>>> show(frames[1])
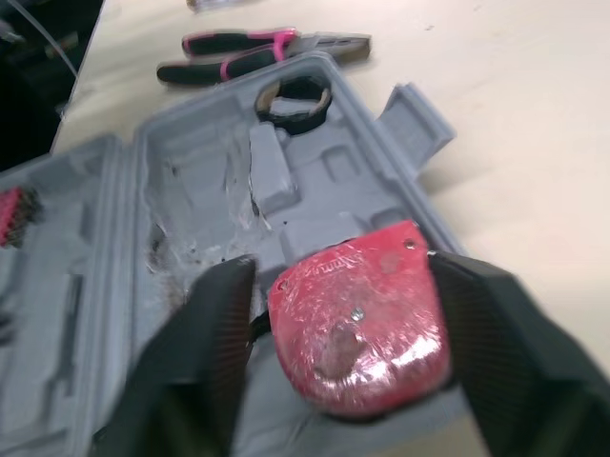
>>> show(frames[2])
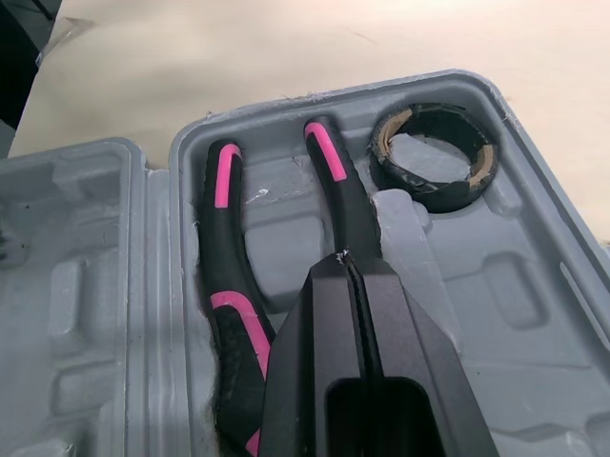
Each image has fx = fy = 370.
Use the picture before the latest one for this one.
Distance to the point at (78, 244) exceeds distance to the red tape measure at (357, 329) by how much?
6.3 centimetres.
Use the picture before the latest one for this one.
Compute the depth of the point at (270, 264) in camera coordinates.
15.0 centimetres.
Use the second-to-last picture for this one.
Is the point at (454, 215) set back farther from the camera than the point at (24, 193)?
No.
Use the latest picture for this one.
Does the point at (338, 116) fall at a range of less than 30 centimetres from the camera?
Yes.
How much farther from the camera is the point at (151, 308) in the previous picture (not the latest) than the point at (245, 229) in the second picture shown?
2.1 centimetres.
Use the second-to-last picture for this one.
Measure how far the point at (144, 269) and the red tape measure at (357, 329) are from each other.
9.7 centimetres.
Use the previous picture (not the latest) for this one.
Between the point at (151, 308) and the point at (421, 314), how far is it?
10.3 centimetres.
